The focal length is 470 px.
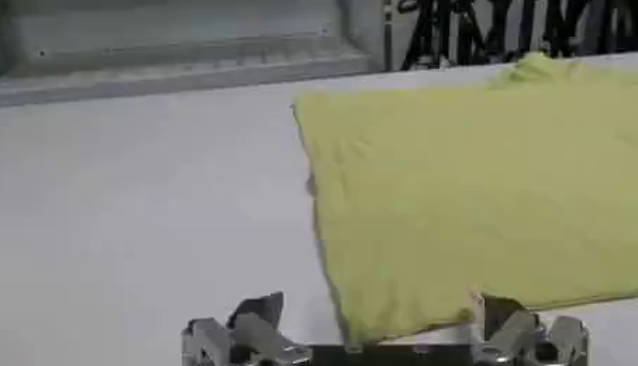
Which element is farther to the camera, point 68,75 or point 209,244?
point 68,75

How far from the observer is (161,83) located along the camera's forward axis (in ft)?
3.510

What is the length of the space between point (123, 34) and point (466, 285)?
1370 mm

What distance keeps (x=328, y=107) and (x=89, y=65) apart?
92.9 cm

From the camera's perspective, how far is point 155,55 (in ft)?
4.134

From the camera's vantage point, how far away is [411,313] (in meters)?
0.226

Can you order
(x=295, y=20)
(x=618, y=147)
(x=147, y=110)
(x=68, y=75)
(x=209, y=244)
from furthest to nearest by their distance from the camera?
(x=295, y=20) > (x=68, y=75) > (x=147, y=110) > (x=618, y=147) > (x=209, y=244)

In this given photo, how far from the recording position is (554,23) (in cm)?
137.6

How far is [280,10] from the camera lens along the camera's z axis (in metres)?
1.396

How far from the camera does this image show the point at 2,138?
1.757 feet

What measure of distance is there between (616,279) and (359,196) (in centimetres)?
17.1

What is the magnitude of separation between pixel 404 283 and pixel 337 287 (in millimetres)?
36

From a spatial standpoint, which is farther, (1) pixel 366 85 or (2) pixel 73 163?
(1) pixel 366 85

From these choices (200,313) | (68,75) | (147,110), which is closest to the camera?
(200,313)

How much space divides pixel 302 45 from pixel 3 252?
104.9 centimetres

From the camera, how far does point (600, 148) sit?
0.384 m

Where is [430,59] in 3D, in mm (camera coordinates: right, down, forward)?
(326, -360, 1343)

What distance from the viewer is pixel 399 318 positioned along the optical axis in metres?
0.223

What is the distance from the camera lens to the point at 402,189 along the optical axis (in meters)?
0.344

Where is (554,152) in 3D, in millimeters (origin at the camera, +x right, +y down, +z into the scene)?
(200, -26, 382)

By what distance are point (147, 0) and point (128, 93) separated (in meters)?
0.412

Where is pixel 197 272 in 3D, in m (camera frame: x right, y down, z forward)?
(-0.070, 0.052, 0.275)

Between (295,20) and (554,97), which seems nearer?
(554,97)
